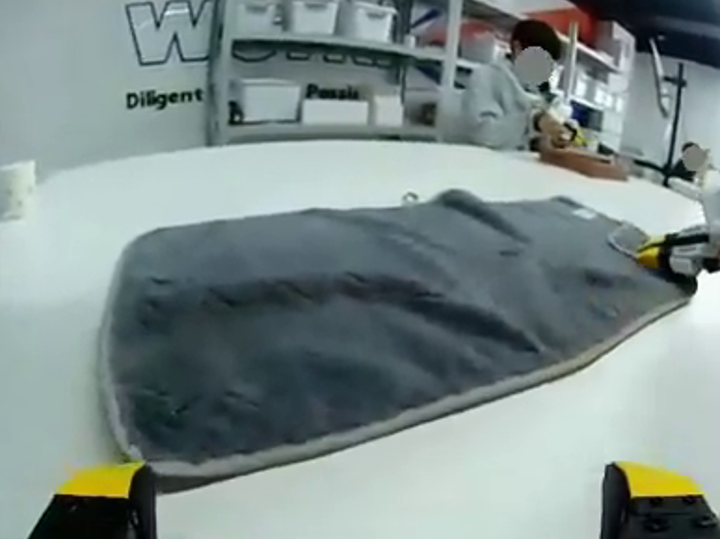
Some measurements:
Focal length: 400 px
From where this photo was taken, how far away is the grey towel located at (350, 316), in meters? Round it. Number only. 0.25
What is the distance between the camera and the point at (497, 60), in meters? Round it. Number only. 1.53
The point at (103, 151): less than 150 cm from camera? No.
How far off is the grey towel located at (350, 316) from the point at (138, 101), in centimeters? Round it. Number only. 265
